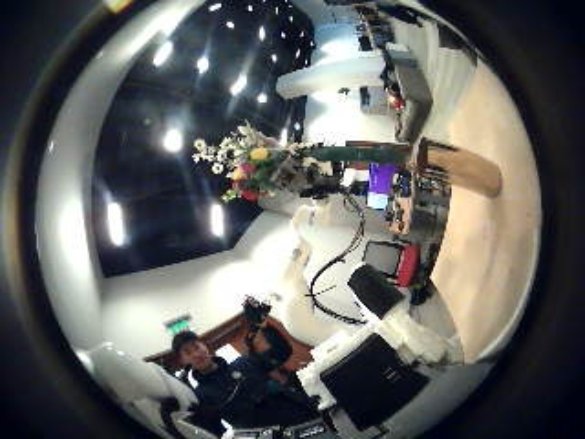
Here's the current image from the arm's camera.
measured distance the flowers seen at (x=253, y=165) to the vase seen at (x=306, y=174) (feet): 0.5
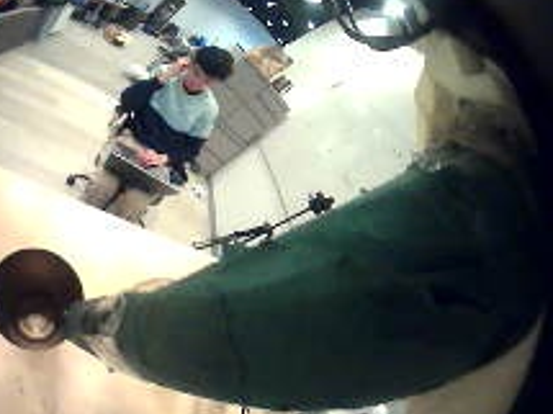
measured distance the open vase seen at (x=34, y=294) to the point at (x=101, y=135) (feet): 6.1
